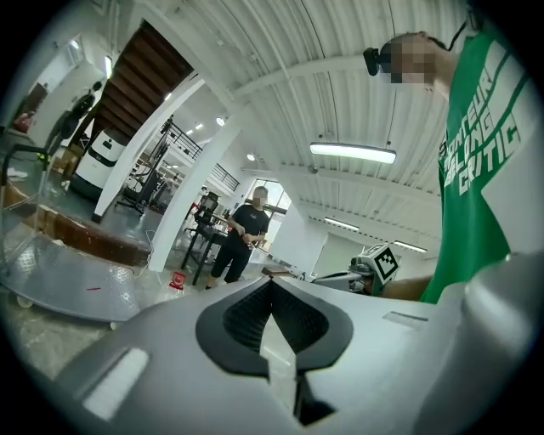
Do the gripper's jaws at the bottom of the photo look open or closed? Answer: Slightly open.
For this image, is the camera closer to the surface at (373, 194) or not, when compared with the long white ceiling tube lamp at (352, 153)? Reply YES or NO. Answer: NO.
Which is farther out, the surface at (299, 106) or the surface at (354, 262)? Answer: The surface at (299, 106).
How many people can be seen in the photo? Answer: Two people.
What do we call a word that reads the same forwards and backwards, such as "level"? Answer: A word that reads the same in both directions is called a palindrome.
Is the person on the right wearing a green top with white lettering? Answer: Yes, the person on the right has a green top with white lettering on it.
